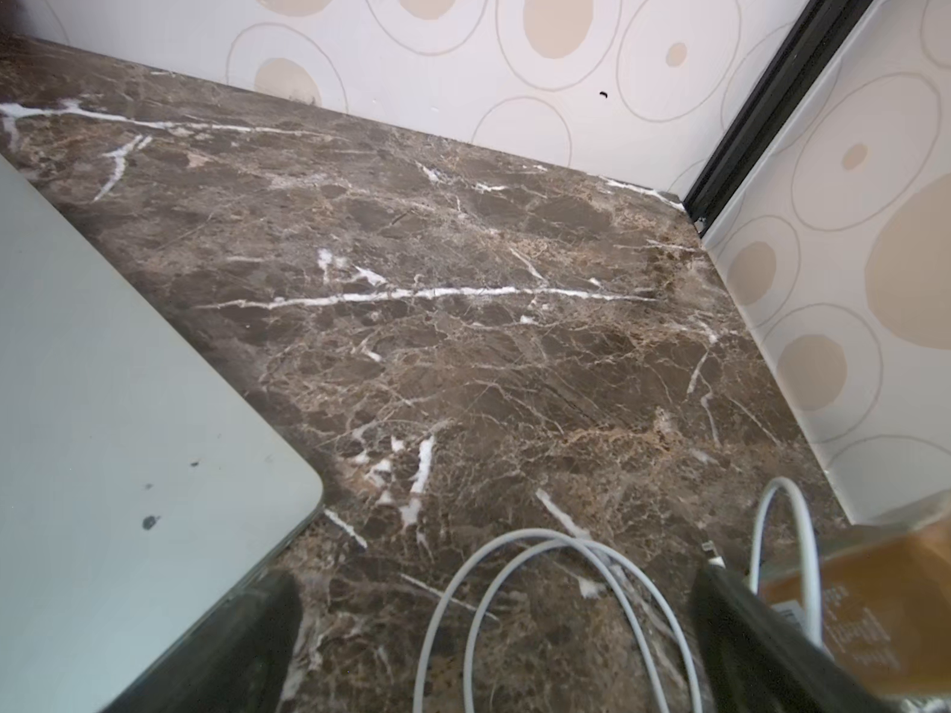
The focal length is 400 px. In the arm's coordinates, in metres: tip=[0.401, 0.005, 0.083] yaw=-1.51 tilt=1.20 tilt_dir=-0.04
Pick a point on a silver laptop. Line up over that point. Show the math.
Silver laptop: at (74, 406)
Spot straight below the gripper: (448, 641)
Gap right in the image ≈ -0.146 m
Gap up in the image ≈ 0.059 m
Image right, in the arm's axes = (cos(yaw), sin(yaw)) = (cos(-1.51), sin(-1.51)) = (0.061, -0.998)
Image up, in the arm's axes = (-sin(yaw), cos(yaw)) = (0.998, 0.061)
Move = gap right * image right + gap up * image up = -0.146 * (0.061, -0.998) + 0.059 * (0.998, 0.061) = (0.050, 0.149) m
Target = tip + move = (0.401, 0.005) + (0.050, 0.149) = (0.451, 0.154) m
Length of the move = sqrt(0.050^2 + 0.149^2) = 0.157 m
Lined up already (within 0.02 m)? 0.157 >= 0.02, so no
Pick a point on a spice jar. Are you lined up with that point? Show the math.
Spice jar: at (950, 594)
Spot straight below the gripper: (448, 641)
Gap right in the image ≈ 0.131 m
Gap up in the image ≈ 0.005 m
Image right, in the arm's axes = (cos(yaw), sin(yaw)) = (cos(-1.51), sin(-1.51)) = (0.061, -0.998)
Image up, in the arm's axes = (-sin(yaw), cos(yaw)) = (0.998, 0.061)
Move = gap right * image right + gap up * image up = 0.131 * (0.061, -0.998) + 0.005 * (0.998, 0.061) = (0.013, -0.130) m
Target = tip + move = (0.401, 0.005) + (0.013, -0.130) = (0.414, -0.125) m
Length of the move = sqrt(0.013^2 + (-0.130)^2) = 0.131 m
Lined up (within 0.02 m)? 0.131 >= 0.02, so no
